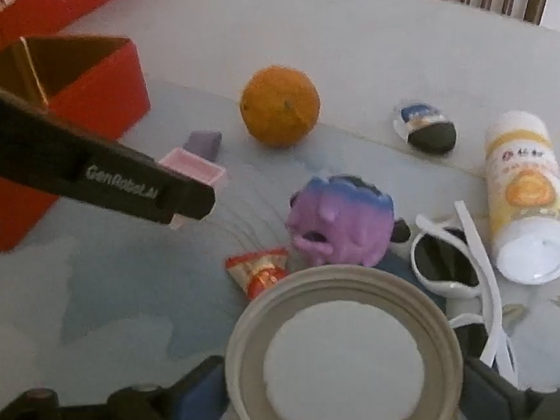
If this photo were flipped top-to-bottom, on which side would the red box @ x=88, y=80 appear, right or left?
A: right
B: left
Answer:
B
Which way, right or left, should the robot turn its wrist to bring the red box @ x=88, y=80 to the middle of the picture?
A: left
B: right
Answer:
A
